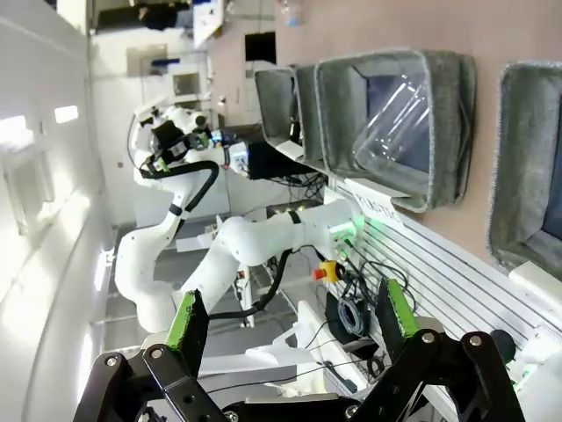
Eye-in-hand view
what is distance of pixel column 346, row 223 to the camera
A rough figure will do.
37 inches.
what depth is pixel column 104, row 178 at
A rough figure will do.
188 inches.
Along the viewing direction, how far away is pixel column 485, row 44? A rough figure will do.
13 inches.
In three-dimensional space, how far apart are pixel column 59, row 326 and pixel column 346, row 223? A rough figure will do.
104 inches.
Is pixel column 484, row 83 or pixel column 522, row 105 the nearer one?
Pixel column 522, row 105.
